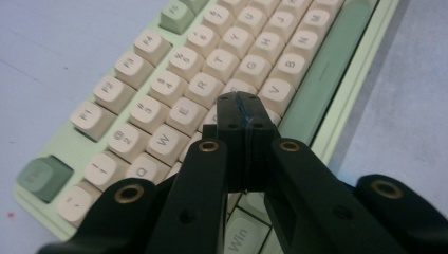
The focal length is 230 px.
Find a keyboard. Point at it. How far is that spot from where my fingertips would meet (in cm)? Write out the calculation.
Where the fingertips would meet: at (234, 117), depth ≈ 10.8 cm
Keyboard: at (286, 50), depth ≈ 13.4 cm
Ahead = object depth − fingertip depth = 13.4 − 10.8 = 2.6 cm
Right of the fingertips ≈ 3.2 cm
Down from the fingertips ≈ -4.0 cm
Total distance = √(ahead² + right² + down²) = √(2.6² + 3.2² + (-4.0)²) = 5.7 cm
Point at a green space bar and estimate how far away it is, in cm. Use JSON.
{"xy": [309, 106], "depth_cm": 11.7}
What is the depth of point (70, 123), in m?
0.135
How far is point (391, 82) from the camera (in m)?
0.145
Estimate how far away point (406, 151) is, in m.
0.127
